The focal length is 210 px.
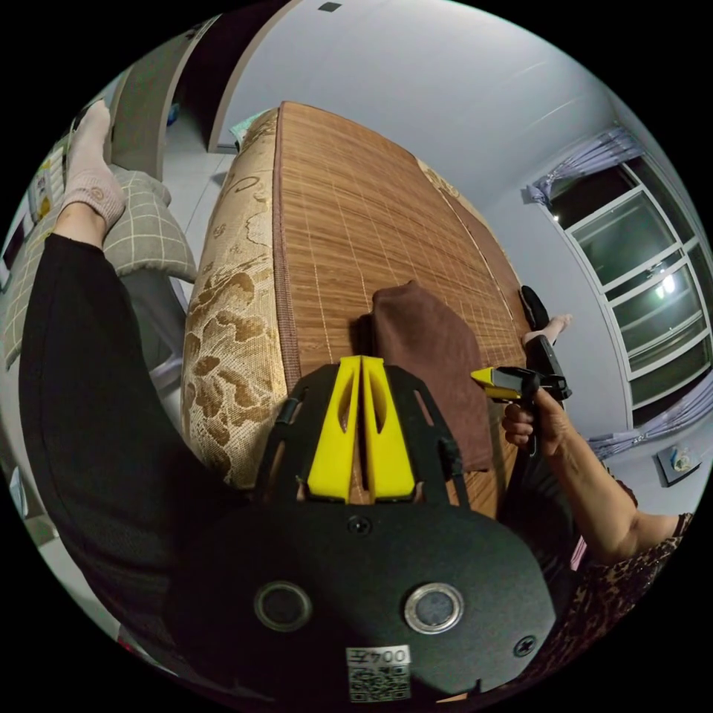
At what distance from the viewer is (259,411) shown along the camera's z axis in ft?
0.58

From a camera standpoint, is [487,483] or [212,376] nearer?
[212,376]

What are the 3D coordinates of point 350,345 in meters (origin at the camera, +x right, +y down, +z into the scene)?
(-0.010, -0.021, 0.245)

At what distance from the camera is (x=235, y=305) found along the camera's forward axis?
0.20 metres

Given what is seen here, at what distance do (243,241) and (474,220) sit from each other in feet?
4.58

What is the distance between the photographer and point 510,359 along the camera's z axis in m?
0.56

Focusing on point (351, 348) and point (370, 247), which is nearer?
point (351, 348)

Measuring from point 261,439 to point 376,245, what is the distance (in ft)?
1.15

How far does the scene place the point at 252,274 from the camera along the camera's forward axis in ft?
0.69

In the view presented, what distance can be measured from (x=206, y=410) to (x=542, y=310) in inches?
56.25

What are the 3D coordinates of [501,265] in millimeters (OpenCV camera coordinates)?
(816, -561, 962)

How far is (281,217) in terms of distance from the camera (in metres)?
0.24

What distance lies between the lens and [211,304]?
19.9 centimetres

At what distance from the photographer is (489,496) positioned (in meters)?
0.33

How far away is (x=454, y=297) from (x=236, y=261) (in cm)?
44.2

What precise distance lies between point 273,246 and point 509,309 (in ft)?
2.93

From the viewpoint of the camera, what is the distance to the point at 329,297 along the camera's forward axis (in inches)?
9.79

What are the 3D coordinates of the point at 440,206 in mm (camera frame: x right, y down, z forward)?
(339, -655, 697)

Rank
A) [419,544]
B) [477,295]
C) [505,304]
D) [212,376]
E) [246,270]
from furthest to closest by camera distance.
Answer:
[505,304], [477,295], [246,270], [212,376], [419,544]

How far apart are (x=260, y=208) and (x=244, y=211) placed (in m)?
0.02

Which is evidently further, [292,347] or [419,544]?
[292,347]

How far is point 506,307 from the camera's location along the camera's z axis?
697mm

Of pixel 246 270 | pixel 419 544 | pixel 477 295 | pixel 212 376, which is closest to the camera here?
pixel 419 544
